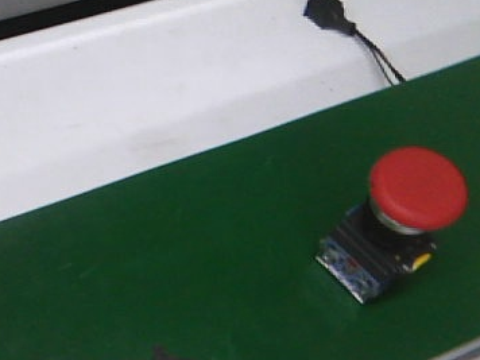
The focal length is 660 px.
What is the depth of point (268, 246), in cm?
32.8
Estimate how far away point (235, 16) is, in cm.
49.3
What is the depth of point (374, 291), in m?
0.307
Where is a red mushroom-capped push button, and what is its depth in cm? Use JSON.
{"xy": [418, 189], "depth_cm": 26.9}
